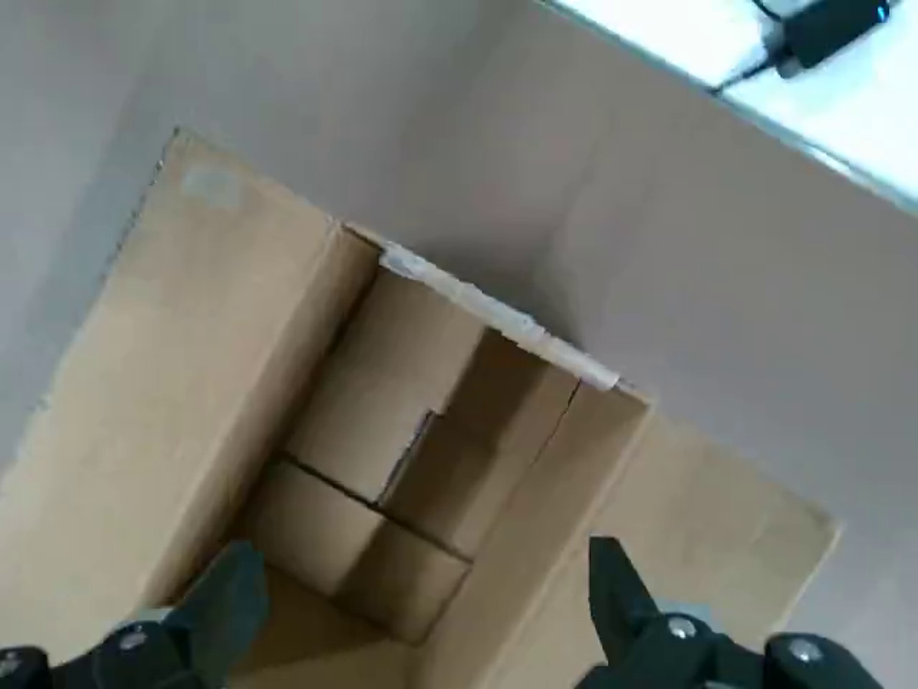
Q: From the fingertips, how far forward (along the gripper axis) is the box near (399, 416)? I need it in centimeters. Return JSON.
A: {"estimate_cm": 39.0}
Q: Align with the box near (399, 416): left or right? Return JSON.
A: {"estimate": "left"}
